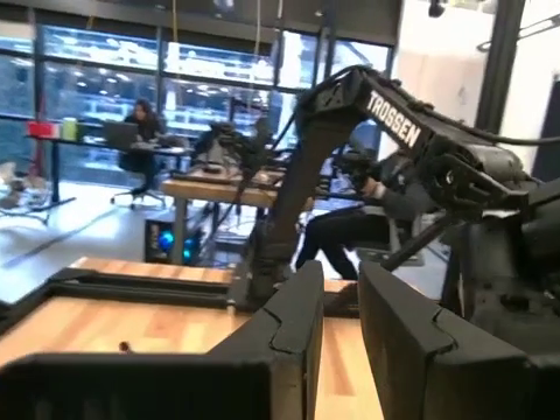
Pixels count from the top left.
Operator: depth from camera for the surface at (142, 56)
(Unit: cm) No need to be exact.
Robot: approximately 429 cm
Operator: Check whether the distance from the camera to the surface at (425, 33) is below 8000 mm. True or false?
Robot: true
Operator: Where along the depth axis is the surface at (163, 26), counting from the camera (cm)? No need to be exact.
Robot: approximately 425 cm
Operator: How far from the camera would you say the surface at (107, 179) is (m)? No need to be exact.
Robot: approximately 4.39 m
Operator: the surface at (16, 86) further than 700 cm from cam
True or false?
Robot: false
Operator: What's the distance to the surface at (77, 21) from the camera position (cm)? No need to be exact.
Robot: approximately 427 cm
